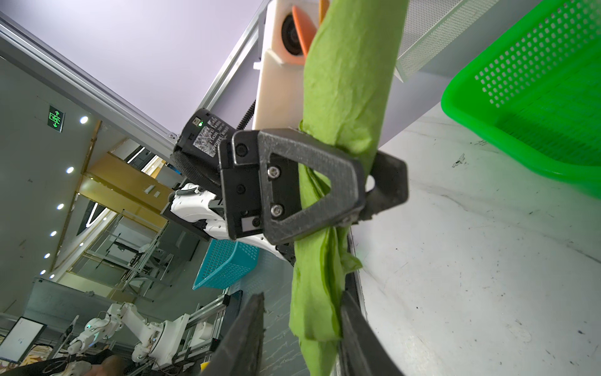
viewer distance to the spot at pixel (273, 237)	4.8 inches.
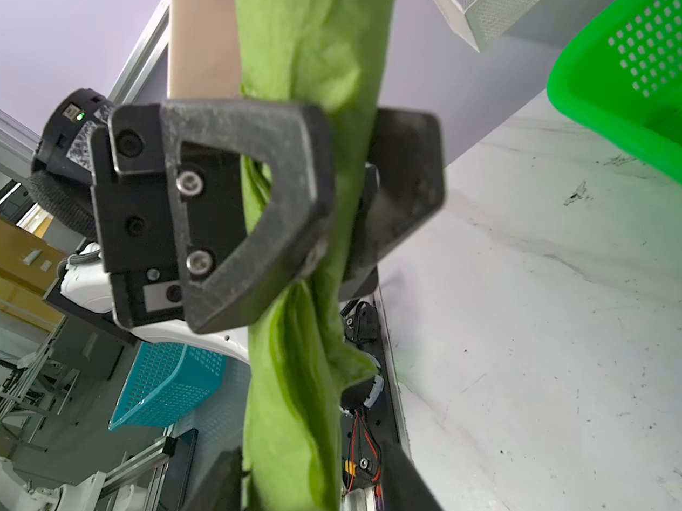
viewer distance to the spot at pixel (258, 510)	3.4 inches.
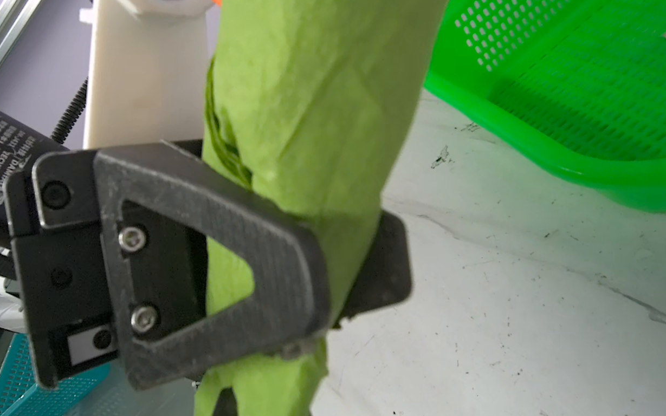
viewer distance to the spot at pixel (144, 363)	3.6 inches.
